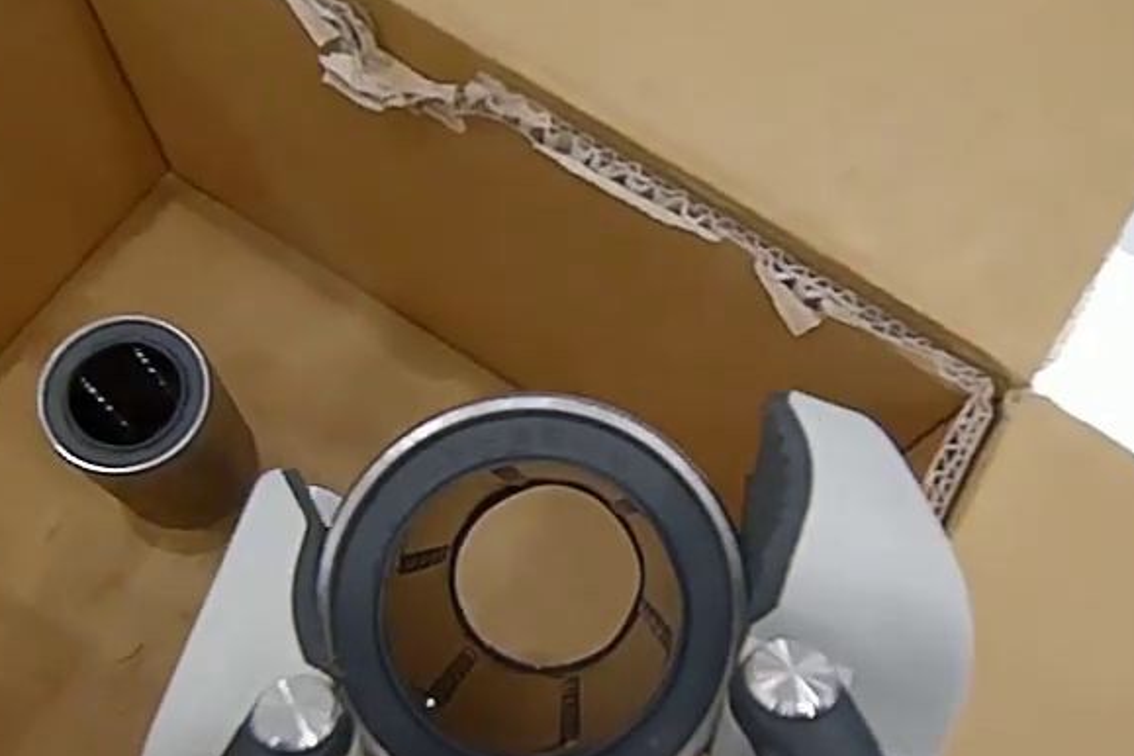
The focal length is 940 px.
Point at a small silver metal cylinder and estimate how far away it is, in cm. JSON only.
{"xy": [134, 404], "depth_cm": 30.2}
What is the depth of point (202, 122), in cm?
32.1
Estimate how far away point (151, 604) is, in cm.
32.6
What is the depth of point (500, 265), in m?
0.286
